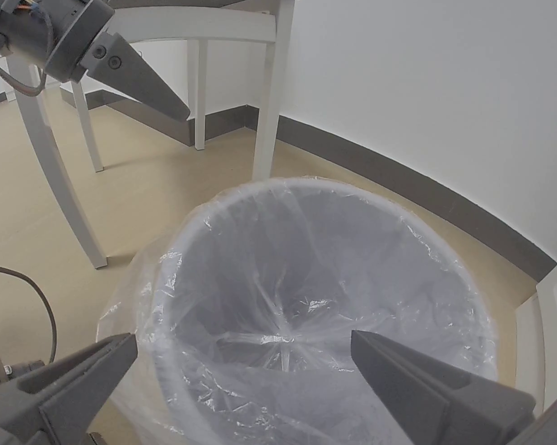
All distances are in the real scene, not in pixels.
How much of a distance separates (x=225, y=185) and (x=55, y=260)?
436 millimetres

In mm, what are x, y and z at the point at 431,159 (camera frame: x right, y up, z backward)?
(447, 177, -612)

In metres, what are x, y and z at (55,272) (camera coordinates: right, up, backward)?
(-0.414, -0.097, -0.313)

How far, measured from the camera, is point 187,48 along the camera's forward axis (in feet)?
1.73

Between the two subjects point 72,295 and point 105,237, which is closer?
point 72,295

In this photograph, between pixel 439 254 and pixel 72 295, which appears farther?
pixel 72 295

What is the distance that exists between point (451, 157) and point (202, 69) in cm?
73.5

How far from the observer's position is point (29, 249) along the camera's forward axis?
1.063 ft

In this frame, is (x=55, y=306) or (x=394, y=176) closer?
(x=55, y=306)

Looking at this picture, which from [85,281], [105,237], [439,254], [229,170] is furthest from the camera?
[229,170]

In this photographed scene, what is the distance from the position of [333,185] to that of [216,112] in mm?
685

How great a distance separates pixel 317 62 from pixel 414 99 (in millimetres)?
306

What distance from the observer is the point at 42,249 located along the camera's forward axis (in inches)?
13.19

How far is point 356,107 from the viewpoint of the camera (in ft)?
2.16

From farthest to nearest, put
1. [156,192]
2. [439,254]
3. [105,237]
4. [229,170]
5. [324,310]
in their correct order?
[229,170] → [156,192] → [105,237] → [324,310] → [439,254]

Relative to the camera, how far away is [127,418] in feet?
0.66

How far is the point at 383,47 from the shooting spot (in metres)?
0.52

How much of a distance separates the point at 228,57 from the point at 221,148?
0.31 metres

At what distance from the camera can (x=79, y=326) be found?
26.5cm

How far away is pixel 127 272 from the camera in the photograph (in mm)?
354

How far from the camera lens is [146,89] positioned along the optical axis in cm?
10.7

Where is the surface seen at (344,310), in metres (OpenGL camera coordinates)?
(0.077, -0.100, -0.259)

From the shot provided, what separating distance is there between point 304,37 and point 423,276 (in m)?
0.74
